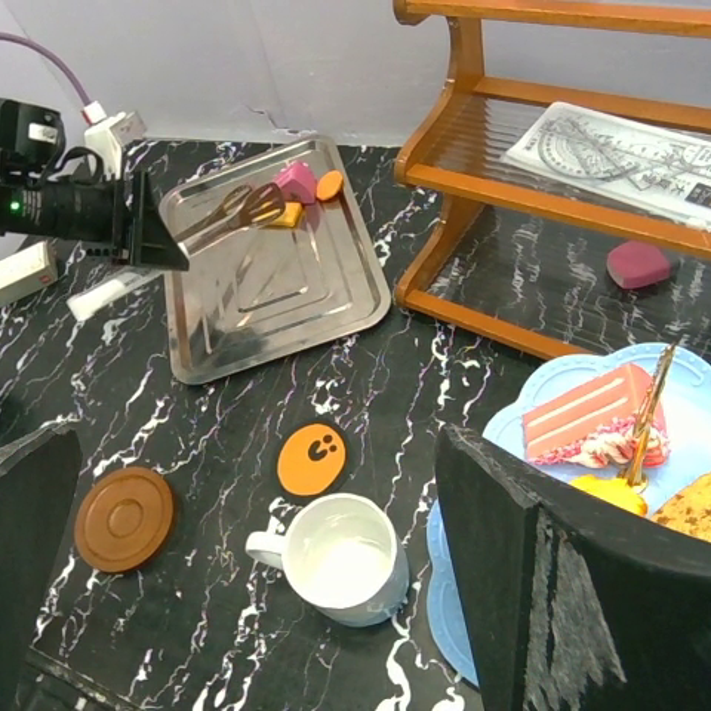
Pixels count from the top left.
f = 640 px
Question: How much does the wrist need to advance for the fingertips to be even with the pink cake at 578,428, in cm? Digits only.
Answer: 10.2

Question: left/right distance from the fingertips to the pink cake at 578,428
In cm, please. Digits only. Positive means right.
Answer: 16.1

